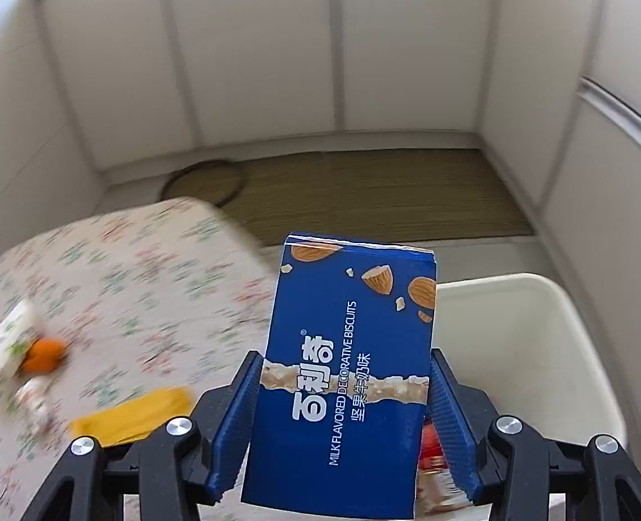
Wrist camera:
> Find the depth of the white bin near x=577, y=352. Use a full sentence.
Looking through the camera, the white bin near x=577, y=352 is about 10.3 in away.
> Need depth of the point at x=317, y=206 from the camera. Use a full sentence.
The estimated depth of the point at x=317, y=206 from the camera is 32.8 in.
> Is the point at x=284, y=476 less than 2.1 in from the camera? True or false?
False.
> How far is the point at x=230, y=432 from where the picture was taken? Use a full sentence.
The estimated depth of the point at x=230, y=432 from the camera is 3.1 in.
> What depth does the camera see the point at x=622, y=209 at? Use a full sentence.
In camera coordinates, the point at x=622, y=209 has a depth of 14.9 in.
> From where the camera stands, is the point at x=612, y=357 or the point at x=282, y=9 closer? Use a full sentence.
Between the point at x=612, y=357 and the point at x=282, y=9, the lens is nearest to the point at x=612, y=357.
